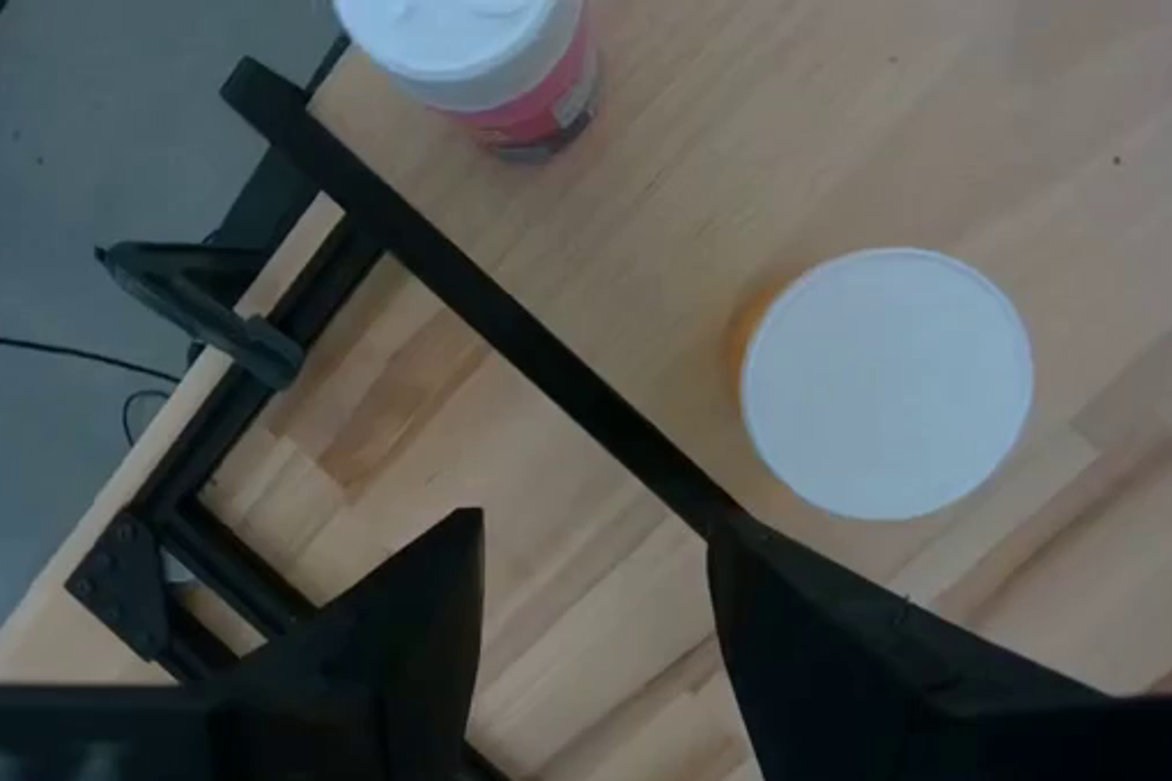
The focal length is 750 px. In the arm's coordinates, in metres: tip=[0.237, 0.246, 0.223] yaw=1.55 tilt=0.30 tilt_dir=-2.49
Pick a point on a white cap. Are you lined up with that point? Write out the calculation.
White cap: at (885, 375)
Going straight down, the gripper lands at: (634, 481)
Gap right in the image ≈ 0.042 m
Gap up in the image ≈ 0.025 m
Image right, in the arm's axes = (cos(yaw), sin(yaw)) = (cos(1.55), sin(1.55)) = (0.021, 1.000)
Image up, in the arm's axes = (-sin(yaw), cos(yaw)) = (-1.000, 0.021)
Move = gap right × image right + gap up × image up = 0.042 × (0.021, 1.000) + 0.025 × (-1.000, 0.021) = (-0.024, 0.043) m
Target = tip + move = (0.237, 0.246) + (-0.024, 0.043) = (0.213, 0.289) m
Distance to move = √((-0.024)² + 0.043²) = 0.049 m
Lined up (within 0.02 m)? 0.049 ≥ 0.02, so no
